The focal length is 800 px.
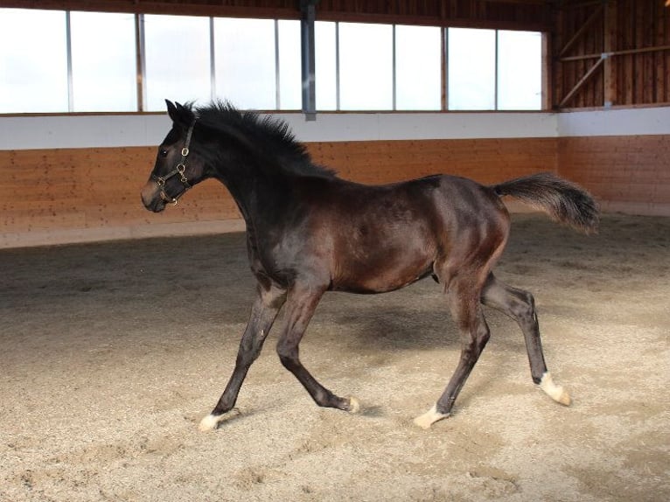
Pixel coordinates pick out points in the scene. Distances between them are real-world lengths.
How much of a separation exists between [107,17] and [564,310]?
10319mm

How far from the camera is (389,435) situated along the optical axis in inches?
162

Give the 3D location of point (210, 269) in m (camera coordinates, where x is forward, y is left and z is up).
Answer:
(9.98, 1.55, -0.23)

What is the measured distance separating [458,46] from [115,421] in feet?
48.4

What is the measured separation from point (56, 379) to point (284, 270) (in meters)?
1.97

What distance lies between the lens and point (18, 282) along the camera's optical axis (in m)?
9.26

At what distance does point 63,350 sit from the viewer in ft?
19.8

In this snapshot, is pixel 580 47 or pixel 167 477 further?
pixel 580 47

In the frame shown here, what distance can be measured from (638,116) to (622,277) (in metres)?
8.92

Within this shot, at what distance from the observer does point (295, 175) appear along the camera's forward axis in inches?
178

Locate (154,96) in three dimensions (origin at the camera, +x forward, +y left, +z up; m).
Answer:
(14.74, 3.31, 2.83)

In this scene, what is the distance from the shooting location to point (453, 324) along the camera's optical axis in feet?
21.9

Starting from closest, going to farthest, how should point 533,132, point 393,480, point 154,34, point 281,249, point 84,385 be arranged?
point 393,480, point 281,249, point 84,385, point 154,34, point 533,132

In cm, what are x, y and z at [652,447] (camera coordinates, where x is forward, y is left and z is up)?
(385, -152, -94)

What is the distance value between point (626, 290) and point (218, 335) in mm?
4101

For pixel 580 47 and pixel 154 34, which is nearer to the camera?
pixel 154 34

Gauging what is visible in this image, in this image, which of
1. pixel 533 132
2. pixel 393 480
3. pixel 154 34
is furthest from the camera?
pixel 533 132

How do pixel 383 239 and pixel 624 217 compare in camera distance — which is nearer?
pixel 383 239

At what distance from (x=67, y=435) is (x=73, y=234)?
988cm

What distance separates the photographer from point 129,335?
6.52 metres

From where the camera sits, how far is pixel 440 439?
13.3 feet

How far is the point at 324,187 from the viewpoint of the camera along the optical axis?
4523mm

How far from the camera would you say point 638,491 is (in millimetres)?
3369
